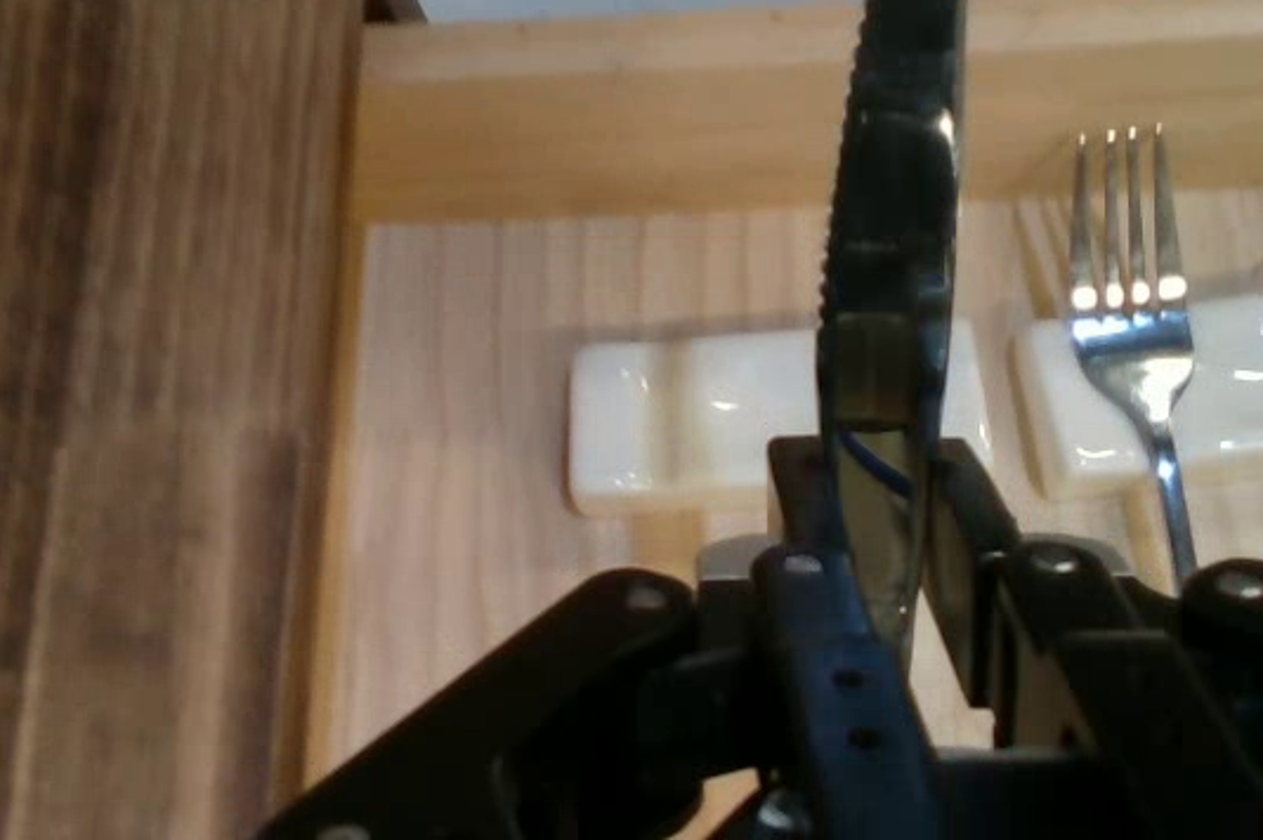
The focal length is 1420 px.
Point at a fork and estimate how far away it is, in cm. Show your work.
Pixel: (1131, 338)
Endpoints: (1081, 364), (1193, 352)
Size in pixels = sqrt((1193 - 1081)**2 + (364 - 352)**2) = 113 px
Real size ~ 2.6 cm
Distance = focal length * real size / size in pixels = 1420 * 2.6 / 113 = 32.7 cm
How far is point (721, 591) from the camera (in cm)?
14.3
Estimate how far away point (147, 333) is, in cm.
28.2
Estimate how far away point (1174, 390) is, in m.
0.348
